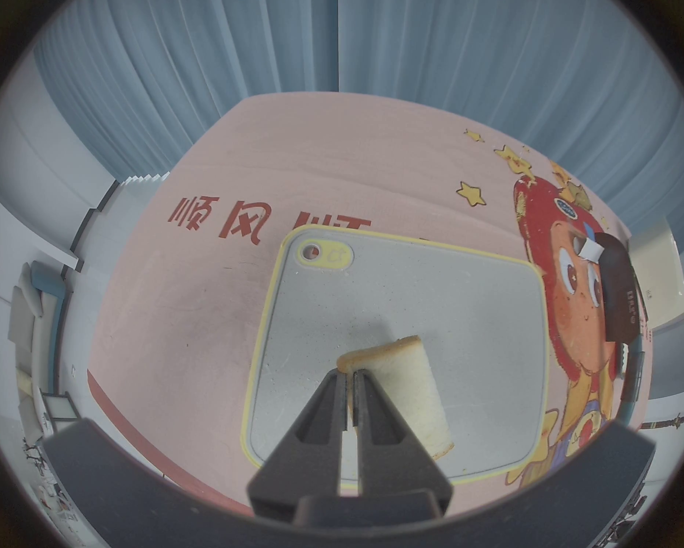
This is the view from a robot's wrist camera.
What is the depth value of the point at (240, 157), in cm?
21.4
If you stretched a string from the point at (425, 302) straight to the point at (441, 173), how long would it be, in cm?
16.0
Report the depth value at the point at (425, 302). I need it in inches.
5.5
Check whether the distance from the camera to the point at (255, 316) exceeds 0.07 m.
yes
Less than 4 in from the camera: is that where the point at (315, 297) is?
no
